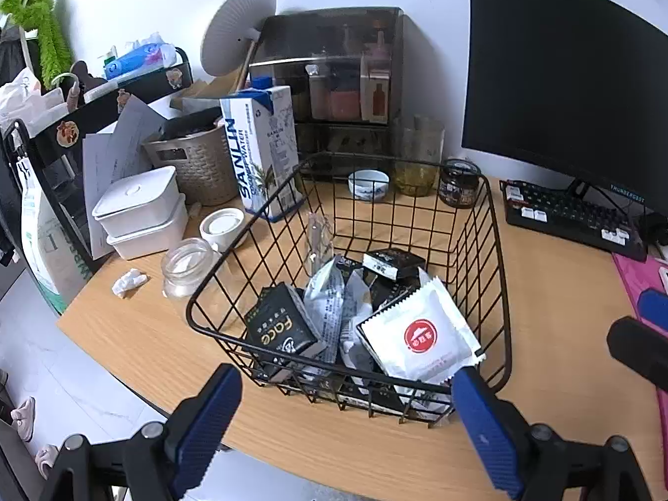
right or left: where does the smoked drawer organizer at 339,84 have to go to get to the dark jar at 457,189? right
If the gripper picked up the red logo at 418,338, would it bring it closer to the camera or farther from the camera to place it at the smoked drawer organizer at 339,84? farther
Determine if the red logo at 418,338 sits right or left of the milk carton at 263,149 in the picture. right
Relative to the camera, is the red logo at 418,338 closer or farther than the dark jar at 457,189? closer
